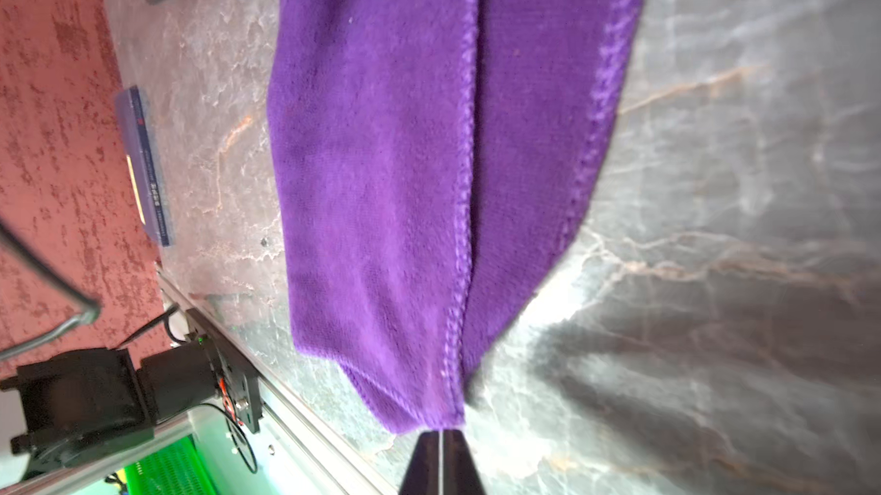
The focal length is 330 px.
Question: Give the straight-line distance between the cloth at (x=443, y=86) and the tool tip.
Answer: approx. 0.101 m

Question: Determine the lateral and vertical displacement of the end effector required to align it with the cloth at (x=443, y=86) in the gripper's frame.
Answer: right by 0.001 m and up by 0.088 m

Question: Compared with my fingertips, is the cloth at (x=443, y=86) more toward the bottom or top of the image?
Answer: top

